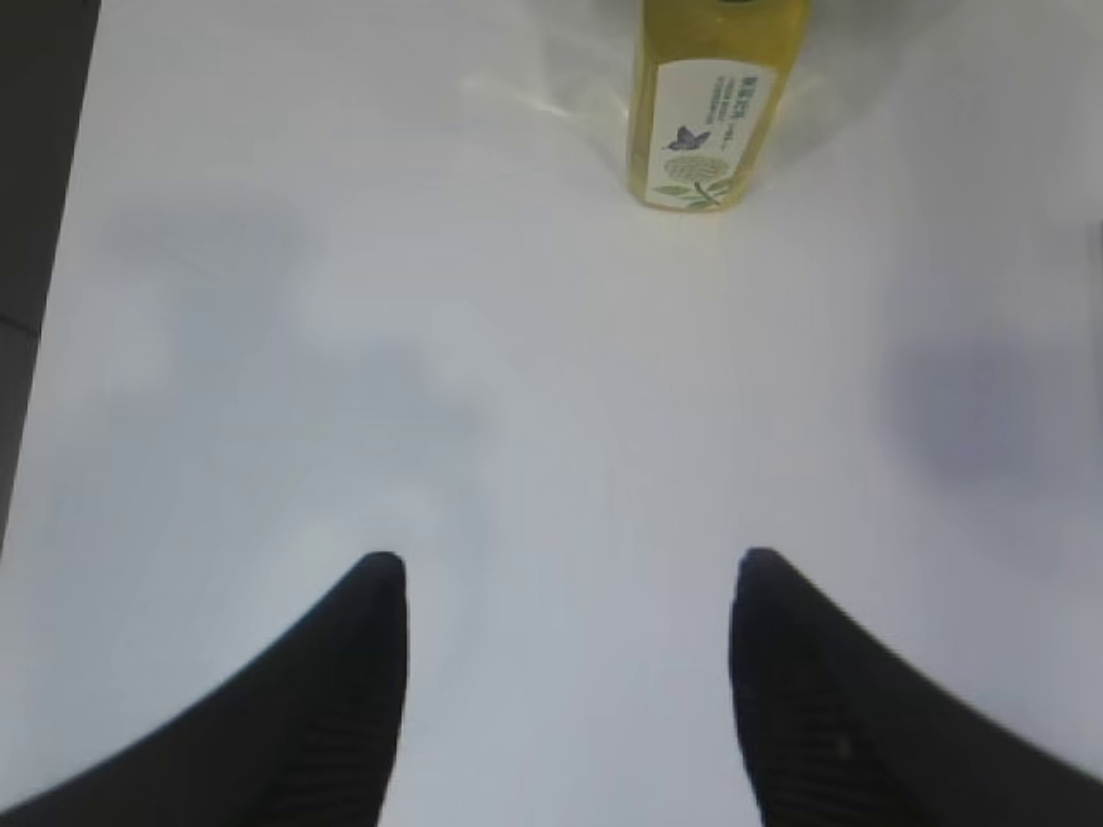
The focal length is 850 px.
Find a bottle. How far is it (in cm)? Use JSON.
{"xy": [712, 105], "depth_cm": 33.5}
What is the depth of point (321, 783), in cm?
8.2
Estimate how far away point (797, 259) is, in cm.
42.1
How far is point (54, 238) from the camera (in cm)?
44.3
